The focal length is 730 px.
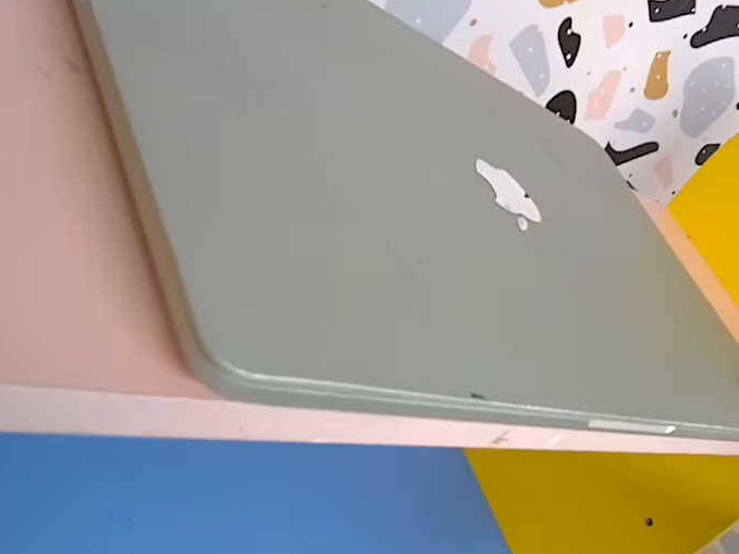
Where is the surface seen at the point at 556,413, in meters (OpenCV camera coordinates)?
(0.056, 0.038, 0.210)

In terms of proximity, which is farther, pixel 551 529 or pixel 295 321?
pixel 551 529

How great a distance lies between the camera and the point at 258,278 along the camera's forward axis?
17.8 cm

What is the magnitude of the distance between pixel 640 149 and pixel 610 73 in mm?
80

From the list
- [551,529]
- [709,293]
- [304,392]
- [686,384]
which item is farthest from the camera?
[551,529]

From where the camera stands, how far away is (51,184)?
0.18m

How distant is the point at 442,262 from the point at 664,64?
383 millimetres

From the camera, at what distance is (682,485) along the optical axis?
43.5 centimetres

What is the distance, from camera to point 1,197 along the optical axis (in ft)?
0.56

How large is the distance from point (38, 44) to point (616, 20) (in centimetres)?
38.9

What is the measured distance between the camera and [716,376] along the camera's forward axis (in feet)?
0.98

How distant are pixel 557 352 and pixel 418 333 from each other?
0.197ft

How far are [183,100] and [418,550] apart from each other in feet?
1.29

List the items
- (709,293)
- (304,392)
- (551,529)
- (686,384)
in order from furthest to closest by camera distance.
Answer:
1. (551,529)
2. (709,293)
3. (686,384)
4. (304,392)

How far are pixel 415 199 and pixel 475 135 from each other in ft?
0.30

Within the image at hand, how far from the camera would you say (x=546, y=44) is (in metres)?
0.50

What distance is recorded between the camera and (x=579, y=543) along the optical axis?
0.51 metres

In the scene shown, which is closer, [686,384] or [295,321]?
[295,321]

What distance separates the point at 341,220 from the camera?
0.709ft

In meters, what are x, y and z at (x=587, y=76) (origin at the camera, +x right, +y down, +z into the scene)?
(0.154, -0.125, 0.525)

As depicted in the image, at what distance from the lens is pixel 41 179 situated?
0.18 metres

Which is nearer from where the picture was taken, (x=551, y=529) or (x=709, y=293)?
(x=709, y=293)

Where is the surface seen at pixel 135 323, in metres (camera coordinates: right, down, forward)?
(-0.045, 0.011, 0.163)
